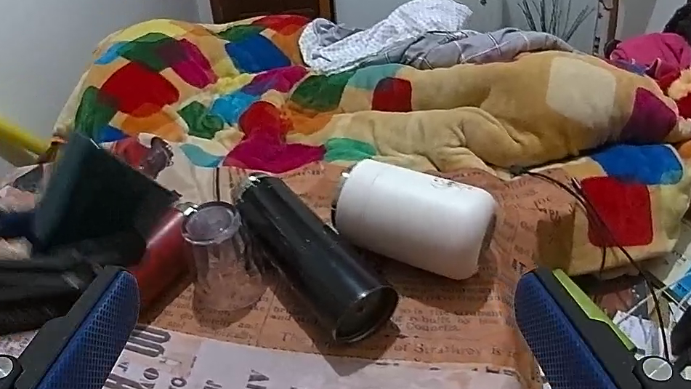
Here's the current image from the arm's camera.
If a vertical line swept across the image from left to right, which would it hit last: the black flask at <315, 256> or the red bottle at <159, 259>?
The black flask.
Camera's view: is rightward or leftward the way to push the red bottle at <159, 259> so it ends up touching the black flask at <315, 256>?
Rightward.
